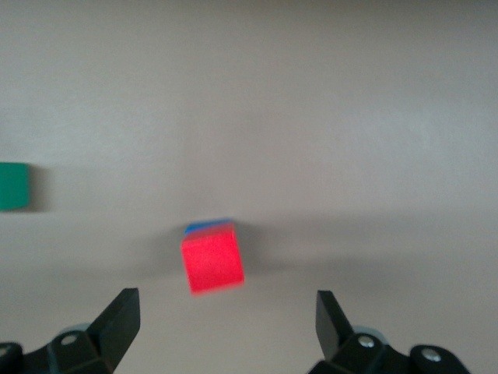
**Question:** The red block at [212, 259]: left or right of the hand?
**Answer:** left

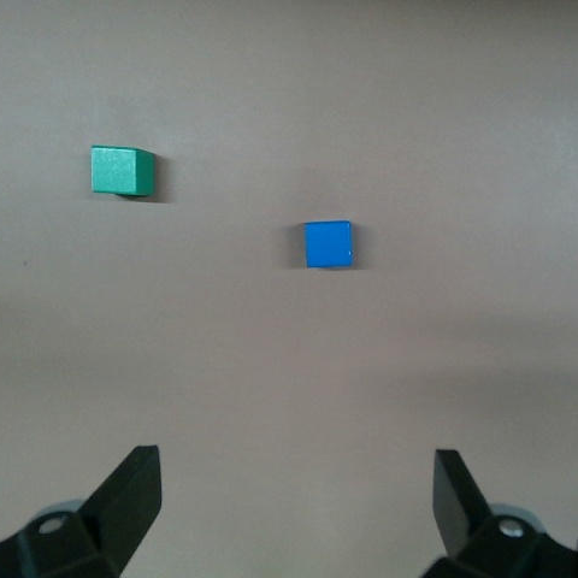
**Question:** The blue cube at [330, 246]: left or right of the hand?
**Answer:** right

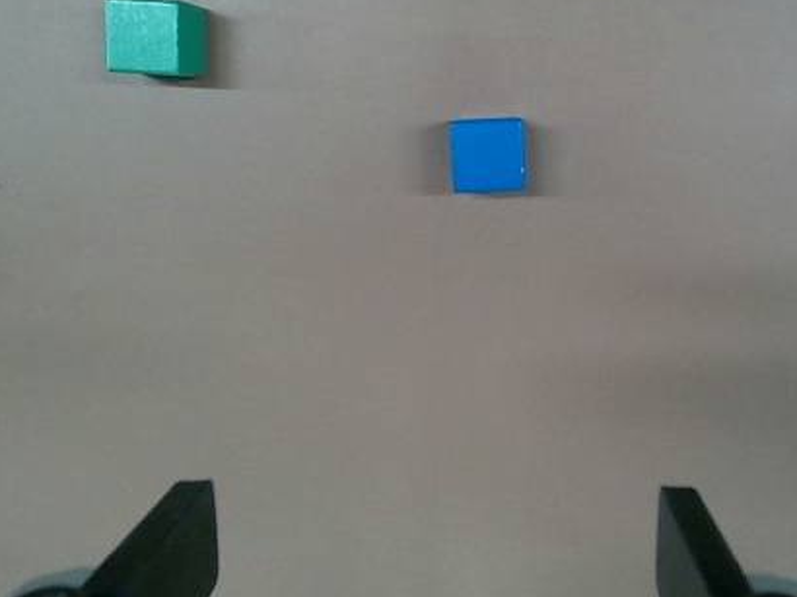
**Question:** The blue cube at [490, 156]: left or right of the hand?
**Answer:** right

